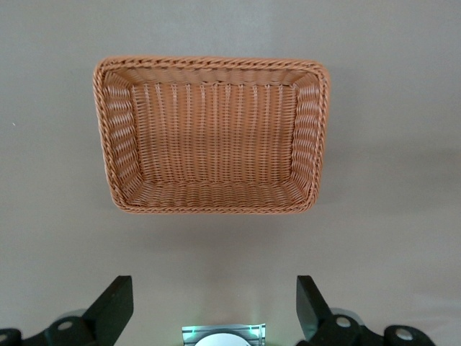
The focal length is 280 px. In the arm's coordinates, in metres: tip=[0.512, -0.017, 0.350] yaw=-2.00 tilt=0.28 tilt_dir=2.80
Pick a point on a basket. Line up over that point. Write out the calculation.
Basket: pixel (212, 134)
Where the gripper would land: (220, 139)
Error right in the image ~ -0.014 m
Error up in the image ~ 0.010 m
Image right, in the arm's axes = (cos(yaw), sin(yaw)) = (cos(-2.00), sin(-2.00)) = (-0.416, -0.909)
Image up, in the arm's axes = (-sin(yaw), cos(yaw)) = (0.909, -0.416)
Move = error right * image right + error up * image up = -0.014 * (-0.416, -0.909) + 0.010 * (0.909, -0.416) = (0.015, 0.009) m
Target = tip + move = (0.512, -0.017) + (0.015, 0.009) = (0.527, -0.008) m
Distance to move = sqrt(0.015**2 + 0.009**2) = 0.017 m
Lined up before the move (within 0.02 m)? 0.017 < 0.02, so yes
